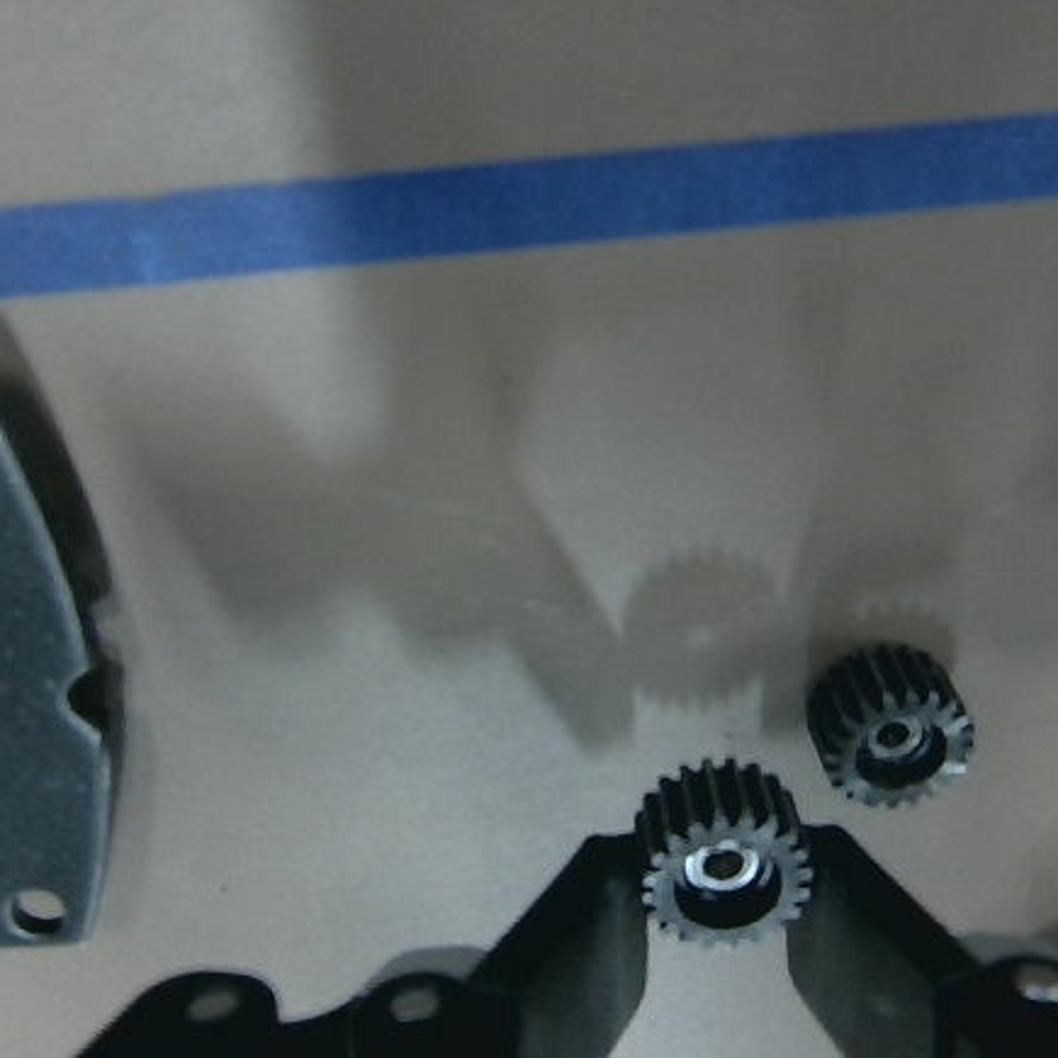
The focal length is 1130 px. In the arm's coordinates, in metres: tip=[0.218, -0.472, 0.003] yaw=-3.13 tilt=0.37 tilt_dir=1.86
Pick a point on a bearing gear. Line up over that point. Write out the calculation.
Bearing gear: pixel (728, 874)
Where the gripper would land: (711, 883)
Offset right in the picture ≈ 0.000 m
Offset up in the picture ≈ 0.014 m
Picture right, in the arm's axes = (cos(yaw), sin(yaw)) = (cos(-3.13), sin(-3.13)) = (-1.000, -0.012)
Picture up, in the arm's axes = (-sin(yaw), cos(yaw)) = (0.012, -1.000)
Move = offset right × picture right + offset up × picture up = 0.000 × (-1.000, -0.012) + 0.014 × (0.012, -1.000) = (0.000, -0.014) m
Target = tip + move = (0.218, -0.472) + (0.000, -0.014) = (0.218, -0.486) m
Length of the move = √(0.000² + (-0.014)²) = 0.014 m
Lined up to begin with (within 0.02 m)? 0.014 < 0.02, so yes
